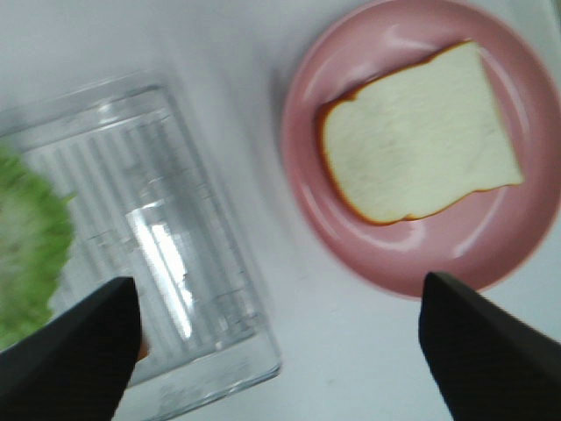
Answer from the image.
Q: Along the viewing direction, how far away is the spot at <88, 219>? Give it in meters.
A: roughly 0.288 m
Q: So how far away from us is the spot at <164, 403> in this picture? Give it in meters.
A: roughly 0.271 m
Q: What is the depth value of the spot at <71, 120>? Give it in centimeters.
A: roughly 28.3 cm
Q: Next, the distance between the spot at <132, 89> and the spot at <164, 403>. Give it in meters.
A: roughly 0.201 m
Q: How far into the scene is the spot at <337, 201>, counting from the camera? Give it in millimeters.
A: roughly 308 mm
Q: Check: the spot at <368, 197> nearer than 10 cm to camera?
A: no
